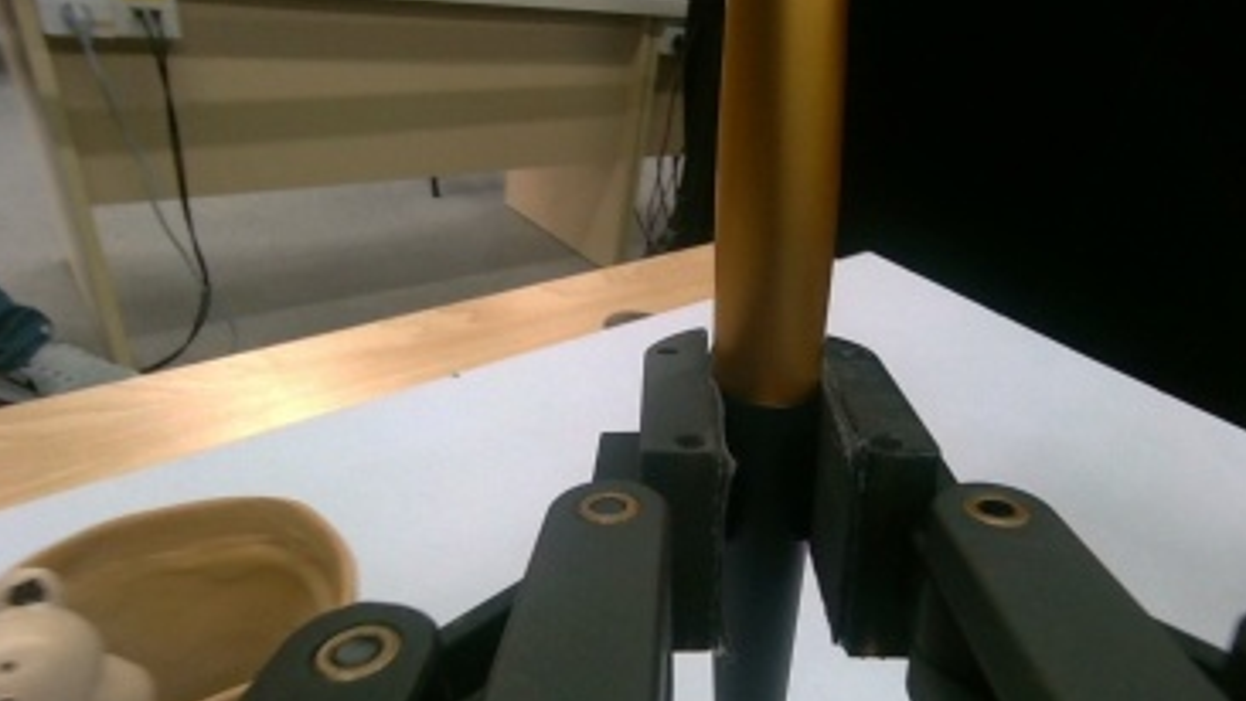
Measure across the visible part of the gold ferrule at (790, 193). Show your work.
Physical size ≈ 1.4 cm
Edges: (720, 190), (836, 195)
Apparent size = sqrt((836 - 720)^2 + (195 - 190)^2) = 116 px
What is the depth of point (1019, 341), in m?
0.539
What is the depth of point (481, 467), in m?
0.335
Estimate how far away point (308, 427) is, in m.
0.338
